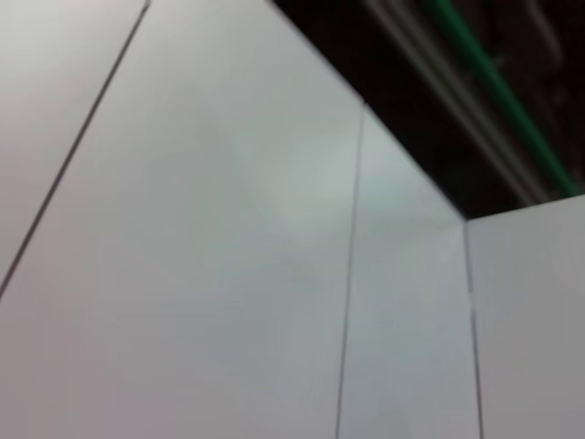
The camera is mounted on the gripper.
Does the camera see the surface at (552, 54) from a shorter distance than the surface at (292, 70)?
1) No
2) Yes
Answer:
1) No
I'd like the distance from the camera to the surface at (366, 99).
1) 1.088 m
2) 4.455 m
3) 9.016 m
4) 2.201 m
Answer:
4) 2.201 m
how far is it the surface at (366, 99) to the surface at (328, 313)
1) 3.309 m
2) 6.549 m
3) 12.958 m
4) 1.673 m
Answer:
4) 1.673 m
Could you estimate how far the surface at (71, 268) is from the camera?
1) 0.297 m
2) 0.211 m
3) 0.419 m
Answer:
3) 0.419 m
